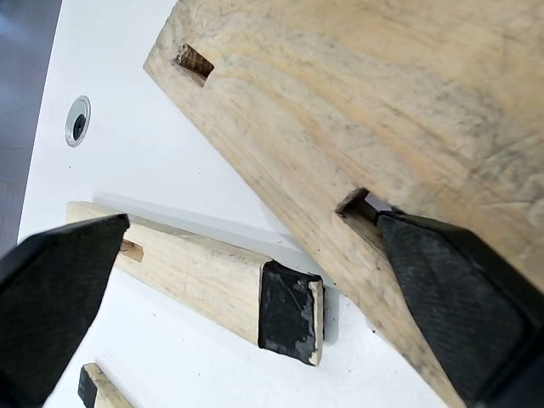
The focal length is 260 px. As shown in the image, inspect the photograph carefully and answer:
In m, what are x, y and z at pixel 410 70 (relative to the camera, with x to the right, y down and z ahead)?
(0.047, -0.048, 0.086)

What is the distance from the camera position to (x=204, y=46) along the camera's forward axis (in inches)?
5.25

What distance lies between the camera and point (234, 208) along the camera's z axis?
14.5cm

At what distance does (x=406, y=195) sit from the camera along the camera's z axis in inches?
3.32

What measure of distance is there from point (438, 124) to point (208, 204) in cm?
11.8

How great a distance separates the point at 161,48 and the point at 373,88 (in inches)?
5.02

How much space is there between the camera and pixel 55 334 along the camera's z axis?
0.065m

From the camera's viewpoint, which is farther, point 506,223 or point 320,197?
point 320,197

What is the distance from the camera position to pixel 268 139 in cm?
11.0

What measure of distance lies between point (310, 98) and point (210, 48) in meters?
0.066

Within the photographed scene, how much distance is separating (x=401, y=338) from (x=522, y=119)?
0.231 feet

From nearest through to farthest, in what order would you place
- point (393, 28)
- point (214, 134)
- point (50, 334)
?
point (50, 334) < point (393, 28) < point (214, 134)

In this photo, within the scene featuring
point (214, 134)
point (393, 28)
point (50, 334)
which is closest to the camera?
point (50, 334)

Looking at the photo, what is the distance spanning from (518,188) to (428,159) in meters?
0.023

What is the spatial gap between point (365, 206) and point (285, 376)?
86 mm

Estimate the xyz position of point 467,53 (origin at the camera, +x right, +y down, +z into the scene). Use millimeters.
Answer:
(59, -48, 76)

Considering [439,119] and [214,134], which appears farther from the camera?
[214,134]

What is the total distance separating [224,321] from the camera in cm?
12.4

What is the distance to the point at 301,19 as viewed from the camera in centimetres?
10.6

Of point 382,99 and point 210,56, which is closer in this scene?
point 382,99

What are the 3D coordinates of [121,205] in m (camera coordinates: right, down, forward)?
(-0.121, -0.008, 0.209)

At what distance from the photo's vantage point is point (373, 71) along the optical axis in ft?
0.303

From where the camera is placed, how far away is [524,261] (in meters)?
0.065
